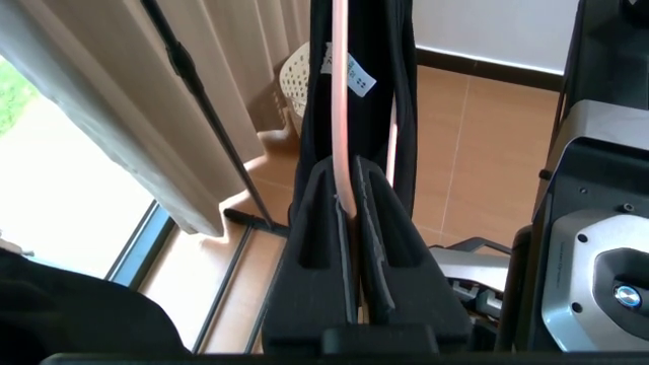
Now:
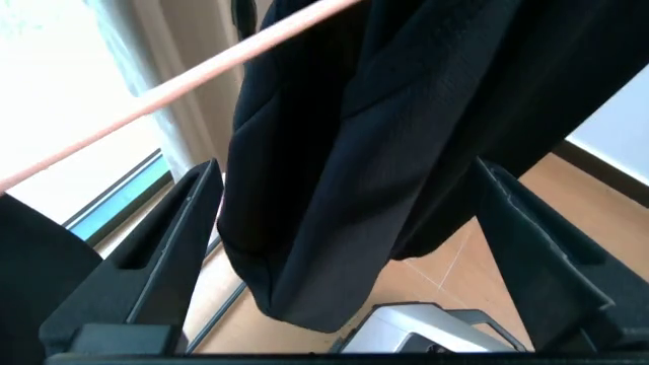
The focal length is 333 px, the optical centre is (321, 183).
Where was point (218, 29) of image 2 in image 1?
[165, 82]
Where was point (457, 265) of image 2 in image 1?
[449, 207]
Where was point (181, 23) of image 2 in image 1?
[132, 89]
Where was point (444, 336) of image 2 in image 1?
[453, 268]
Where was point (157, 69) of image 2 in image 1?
[127, 134]
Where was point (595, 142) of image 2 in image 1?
[530, 57]
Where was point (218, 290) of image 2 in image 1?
[249, 307]
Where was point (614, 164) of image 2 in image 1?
[553, 71]
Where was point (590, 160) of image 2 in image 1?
[532, 75]
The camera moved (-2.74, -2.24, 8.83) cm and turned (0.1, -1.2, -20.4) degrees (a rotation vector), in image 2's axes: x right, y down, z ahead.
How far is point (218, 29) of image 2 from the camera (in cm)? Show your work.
Match in image 1: (165, 82)
Lens distortion: small
Without the rotation = (165, 82) rotated by (-0.1, 1.2, 20.4) degrees = (218, 37)
Disparity in y = 37 - 29 = 8 px, too small to triangulate
Depth: about 67.4 cm
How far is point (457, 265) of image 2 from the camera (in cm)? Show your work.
Match in image 1: (449, 207)
Lens distortion: small
Without the rotation = (449, 207) rotated by (-0.1, 1.2, 20.4) degrees = (440, 252)
Disparity in x = 440 - 457 = -17 px
Pixels from centre = 440 - 321 = 119 px
Depth = (focal length * move right - pixels from centre * move ahead) / disparity = (333 * (-2.74) - 119 * 8.83) / (-17) = (-912.42 - 1050.77) / (-17) = -1963.19 / (-17) = 115.5 cm
